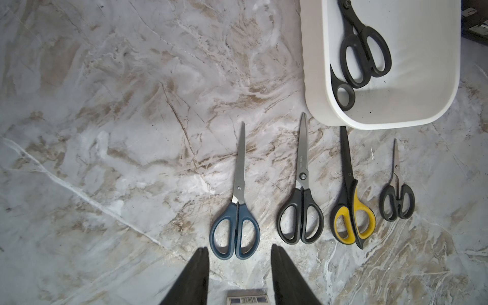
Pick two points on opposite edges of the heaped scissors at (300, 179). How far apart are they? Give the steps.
True span: about 15.0 cm
Opposite edges: (300, 122), (300, 238)
Span in the image = 238 - 122 = 116 px
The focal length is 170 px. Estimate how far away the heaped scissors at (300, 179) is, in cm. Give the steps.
Depth = focal length * true span / span in the image = 170 * 15.0 / 116 = 22.0 cm
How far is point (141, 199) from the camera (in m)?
0.210
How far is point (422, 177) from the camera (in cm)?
26.9
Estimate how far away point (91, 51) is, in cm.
19.2
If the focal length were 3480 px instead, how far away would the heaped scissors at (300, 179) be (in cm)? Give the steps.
Depth = focal length * true span / span in the image = 3480 * 15.0 / 116 = 450.0 cm
